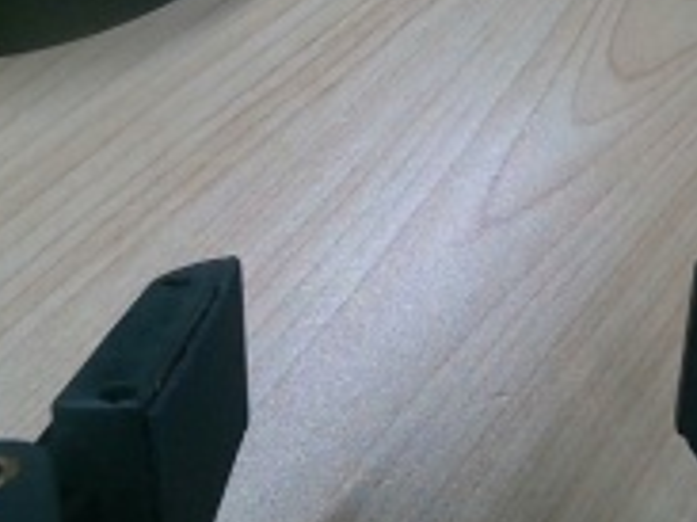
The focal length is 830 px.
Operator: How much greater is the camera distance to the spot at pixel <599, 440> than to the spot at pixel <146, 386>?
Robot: around 0.051 metres
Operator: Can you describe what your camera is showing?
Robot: My dark gripper fingers are at the left and right edges over a bare, light wood-grain surface, with part of something dark and curved in the top left corner.
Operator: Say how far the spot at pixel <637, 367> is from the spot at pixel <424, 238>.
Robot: around 0.043 metres
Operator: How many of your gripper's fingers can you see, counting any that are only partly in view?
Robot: I can see two of my gripper's fingers.
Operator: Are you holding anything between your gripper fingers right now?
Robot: No, there is nothing between my gripper fingers.
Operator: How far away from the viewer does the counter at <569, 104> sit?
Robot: around 0.162 metres
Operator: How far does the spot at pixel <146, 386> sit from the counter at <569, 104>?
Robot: around 0.117 metres
